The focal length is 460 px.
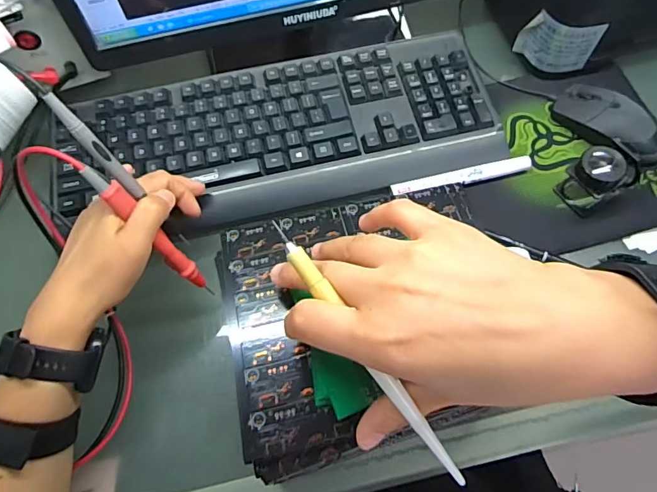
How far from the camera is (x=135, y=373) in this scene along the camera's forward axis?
0.39 meters

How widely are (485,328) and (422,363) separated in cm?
3.0

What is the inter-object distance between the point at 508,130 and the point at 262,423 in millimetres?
384

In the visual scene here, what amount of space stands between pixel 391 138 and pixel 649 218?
0.26 metres

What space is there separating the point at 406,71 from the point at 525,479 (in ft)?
1.42

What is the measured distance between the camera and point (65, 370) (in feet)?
1.02

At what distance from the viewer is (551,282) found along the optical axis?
0.644ft

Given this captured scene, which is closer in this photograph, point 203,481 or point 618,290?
point 618,290

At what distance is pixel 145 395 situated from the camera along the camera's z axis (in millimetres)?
385

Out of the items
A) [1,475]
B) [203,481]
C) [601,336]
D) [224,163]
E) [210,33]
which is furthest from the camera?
[210,33]

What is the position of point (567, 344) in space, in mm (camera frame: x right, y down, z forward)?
(93, 38, 180)

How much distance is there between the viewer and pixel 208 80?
1.519ft

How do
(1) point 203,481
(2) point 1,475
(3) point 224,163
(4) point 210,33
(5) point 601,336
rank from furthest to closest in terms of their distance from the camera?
(4) point 210,33 > (3) point 224,163 > (1) point 203,481 > (2) point 1,475 > (5) point 601,336

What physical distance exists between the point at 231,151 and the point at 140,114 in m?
0.10

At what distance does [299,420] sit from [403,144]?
0.932 feet

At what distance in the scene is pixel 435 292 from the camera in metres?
0.20

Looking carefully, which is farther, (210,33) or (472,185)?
(210,33)

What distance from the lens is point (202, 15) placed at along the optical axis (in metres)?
0.43

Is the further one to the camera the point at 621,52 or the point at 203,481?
the point at 621,52

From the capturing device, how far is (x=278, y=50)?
1.918 feet

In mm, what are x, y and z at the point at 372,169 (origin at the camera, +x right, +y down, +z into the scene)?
(43, -75, 444)

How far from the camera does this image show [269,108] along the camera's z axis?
0.45m

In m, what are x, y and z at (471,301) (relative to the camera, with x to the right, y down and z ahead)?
(0.061, 0.023, 0.197)
